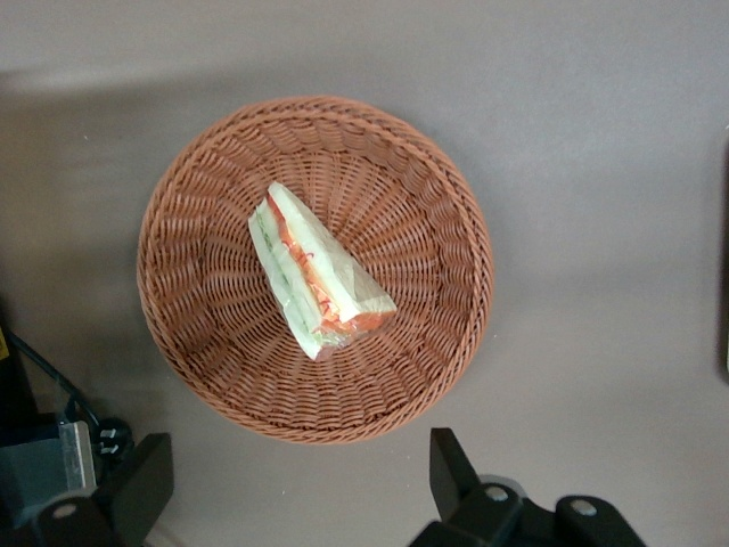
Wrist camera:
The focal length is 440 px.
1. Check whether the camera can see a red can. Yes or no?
no
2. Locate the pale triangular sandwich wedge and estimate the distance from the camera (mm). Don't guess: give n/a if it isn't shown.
(317, 271), 307 mm
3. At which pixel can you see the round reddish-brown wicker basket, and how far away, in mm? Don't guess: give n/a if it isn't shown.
(440, 342), 394 mm
